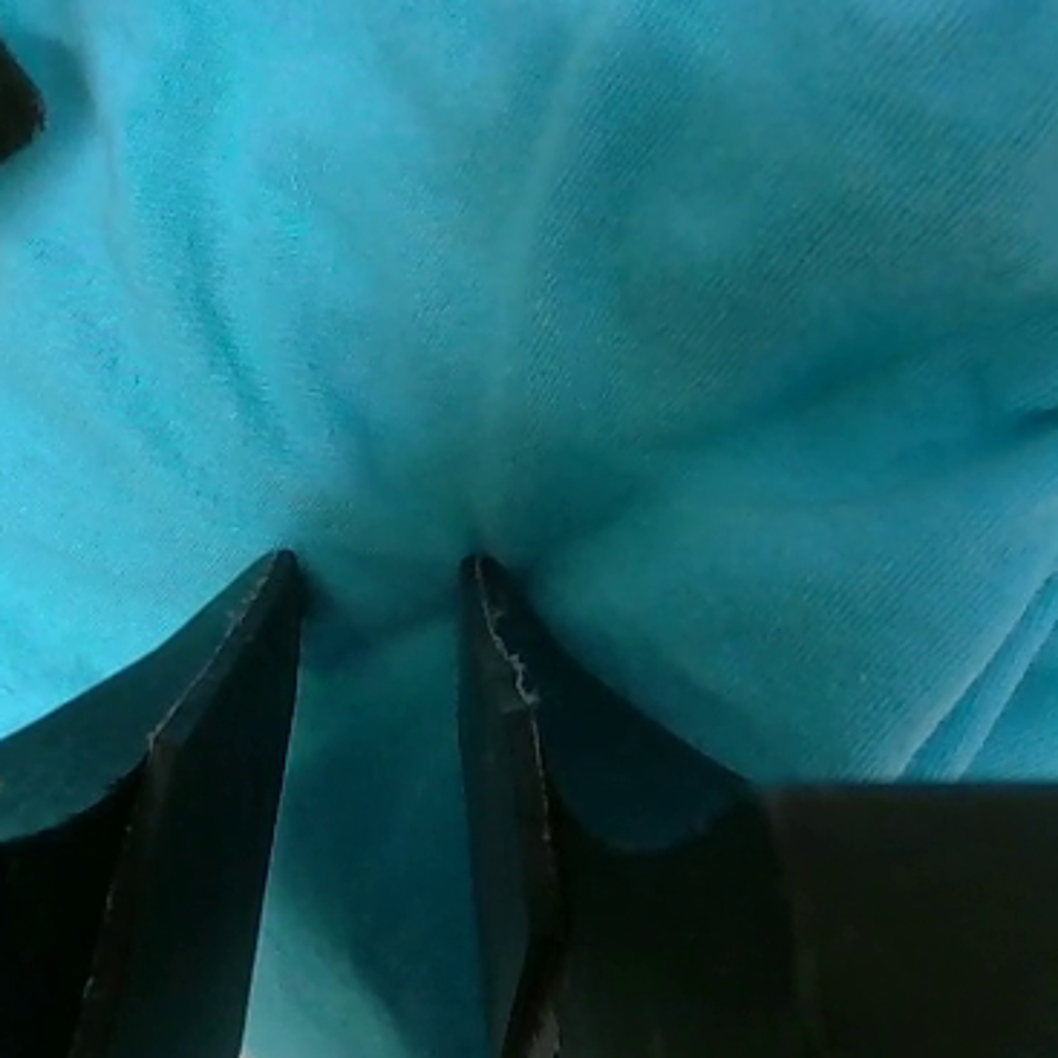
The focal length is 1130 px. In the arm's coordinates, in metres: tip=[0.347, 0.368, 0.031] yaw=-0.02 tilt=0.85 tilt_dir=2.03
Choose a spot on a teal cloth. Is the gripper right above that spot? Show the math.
Teal cloth: pixel (748, 191)
Spot straight below the gripper: (376, 586)
Gap right in the picture ~ 0.050 m
Gap up in the picture ~ 0.048 m
Picture right, in the arm's axes = (cos(yaw), sin(yaw)) = (cos(-0.02), sin(-0.02)) = (1.000, -0.020)
Picture up, in the arm's axes = (-sin(yaw), cos(yaw)) = (0.020, 1.000)
Move = gap right * picture right + gap up * picture up = 0.050 * (1.000, -0.020) + 0.048 * (0.020, 1.000) = (0.051, 0.047) m
New position = tip + move = (0.347, 0.368) + (0.051, 0.047) = (0.398, 0.415) m
Length of the move = sqrt(0.051**2 + 0.047**2) = 0.069 m
Lined up (within 0.02 m)? 0.069 >= 0.02, so no
